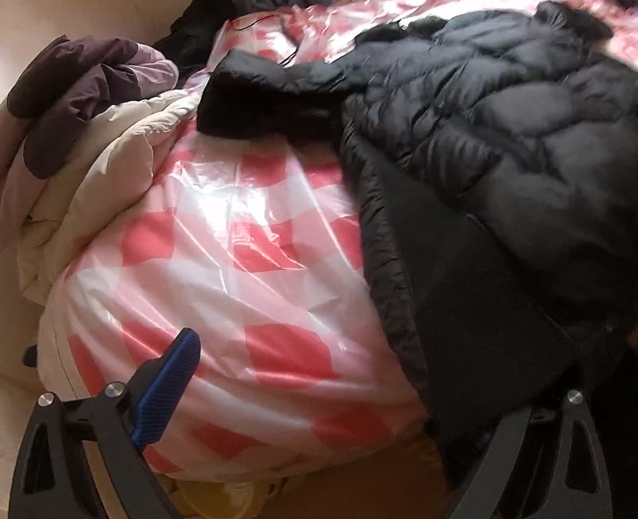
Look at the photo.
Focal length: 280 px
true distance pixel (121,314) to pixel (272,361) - 11.1 cm
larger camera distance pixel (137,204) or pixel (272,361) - pixel (137,204)
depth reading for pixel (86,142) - 17.8 cm
